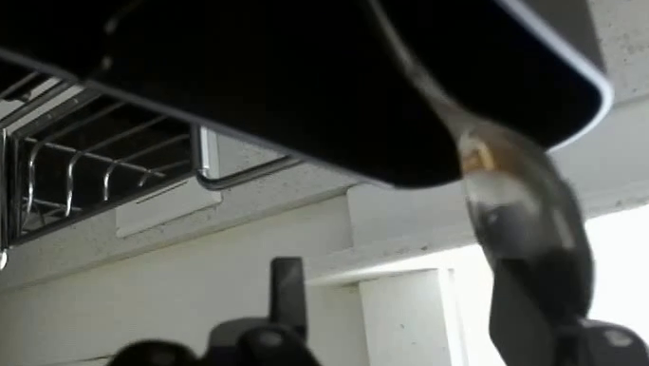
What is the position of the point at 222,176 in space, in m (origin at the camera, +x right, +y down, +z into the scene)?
(-0.038, -0.002, 0.254)

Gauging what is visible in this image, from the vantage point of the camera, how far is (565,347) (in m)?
0.132

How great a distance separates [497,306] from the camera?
168mm

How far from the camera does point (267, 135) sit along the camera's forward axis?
0.458 feet

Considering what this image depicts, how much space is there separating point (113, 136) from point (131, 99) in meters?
0.287

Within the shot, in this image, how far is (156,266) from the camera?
0.590 m

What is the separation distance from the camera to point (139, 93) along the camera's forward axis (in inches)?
4.57

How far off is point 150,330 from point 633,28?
422 mm

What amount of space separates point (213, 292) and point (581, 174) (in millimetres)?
291

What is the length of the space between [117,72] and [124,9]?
0.033 feet

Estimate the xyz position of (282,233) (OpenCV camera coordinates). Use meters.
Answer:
(-0.032, 0.038, 0.519)

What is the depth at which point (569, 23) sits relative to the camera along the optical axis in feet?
0.409

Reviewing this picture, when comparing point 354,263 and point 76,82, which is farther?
point 354,263

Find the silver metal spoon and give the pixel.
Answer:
(508, 169)

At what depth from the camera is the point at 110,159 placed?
42.6cm

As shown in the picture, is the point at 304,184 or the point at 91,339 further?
the point at 91,339

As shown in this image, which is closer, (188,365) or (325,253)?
(188,365)

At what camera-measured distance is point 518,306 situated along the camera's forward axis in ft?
0.502
